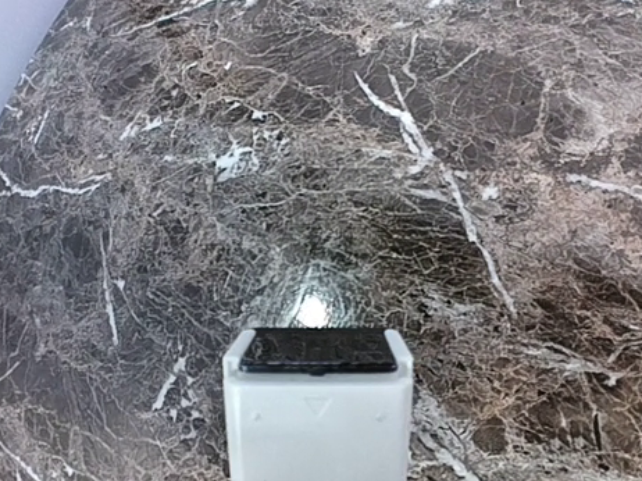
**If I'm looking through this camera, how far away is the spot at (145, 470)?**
The distance between the lens and the spot at (145, 470) is 9.9 inches.

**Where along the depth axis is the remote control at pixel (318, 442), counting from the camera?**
The remote control at pixel (318, 442) is at a depth of 2.6 inches.

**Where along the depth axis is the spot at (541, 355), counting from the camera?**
Along the camera's viewing axis, the spot at (541, 355) is 7.6 inches out.

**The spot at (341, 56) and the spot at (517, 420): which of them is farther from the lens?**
Of the spot at (341, 56) and the spot at (517, 420), the one sitting further away is the spot at (341, 56).

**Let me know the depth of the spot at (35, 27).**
The camera depth at the spot at (35, 27) is 20.6 inches.

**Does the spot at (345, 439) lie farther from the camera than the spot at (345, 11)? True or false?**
false

